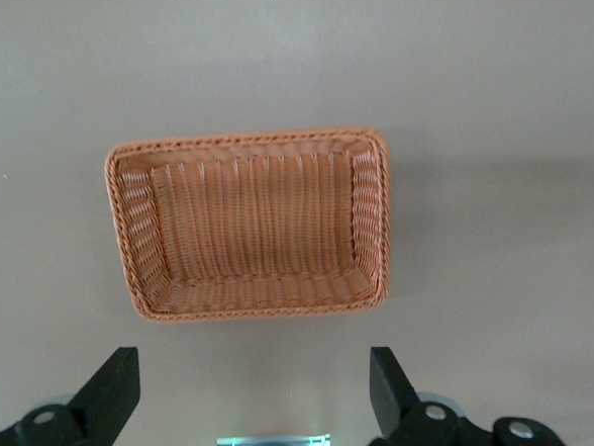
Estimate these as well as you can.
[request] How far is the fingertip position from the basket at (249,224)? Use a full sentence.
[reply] The gap between the jaw tips and the basket at (249,224) is about 38.4cm.
